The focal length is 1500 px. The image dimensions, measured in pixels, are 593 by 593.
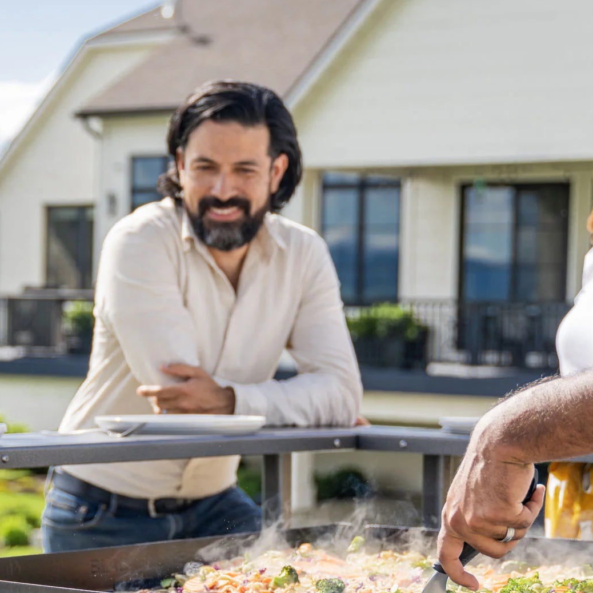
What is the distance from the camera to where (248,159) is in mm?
3968

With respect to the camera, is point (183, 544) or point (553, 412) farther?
point (183, 544)

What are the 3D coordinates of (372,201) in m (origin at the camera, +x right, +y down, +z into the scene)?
(1.08, -1.35, 21.53)

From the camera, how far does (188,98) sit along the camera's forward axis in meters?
3.99

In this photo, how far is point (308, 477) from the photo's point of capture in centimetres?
1939

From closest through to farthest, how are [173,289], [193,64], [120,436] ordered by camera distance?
1. [120,436]
2. [173,289]
3. [193,64]

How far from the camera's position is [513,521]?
1.94m

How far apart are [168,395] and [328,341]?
0.58m

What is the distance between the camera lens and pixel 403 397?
726 inches

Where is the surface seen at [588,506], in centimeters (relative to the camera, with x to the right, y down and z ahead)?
(72, 52, 367)

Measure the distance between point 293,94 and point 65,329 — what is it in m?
6.15

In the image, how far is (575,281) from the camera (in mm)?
19668

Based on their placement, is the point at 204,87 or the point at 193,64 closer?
the point at 204,87

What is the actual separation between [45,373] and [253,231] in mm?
18854

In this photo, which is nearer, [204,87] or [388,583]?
[388,583]

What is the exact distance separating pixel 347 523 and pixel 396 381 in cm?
1504

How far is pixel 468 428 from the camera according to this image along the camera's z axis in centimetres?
357

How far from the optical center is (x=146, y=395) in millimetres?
3683

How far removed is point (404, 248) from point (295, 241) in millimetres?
16796

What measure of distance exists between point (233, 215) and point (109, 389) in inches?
22.6

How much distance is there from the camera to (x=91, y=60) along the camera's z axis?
86.4ft

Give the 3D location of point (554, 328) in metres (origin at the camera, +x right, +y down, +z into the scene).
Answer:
(3.18, 0.40, 18.52)

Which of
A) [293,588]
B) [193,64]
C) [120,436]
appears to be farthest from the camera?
[193,64]
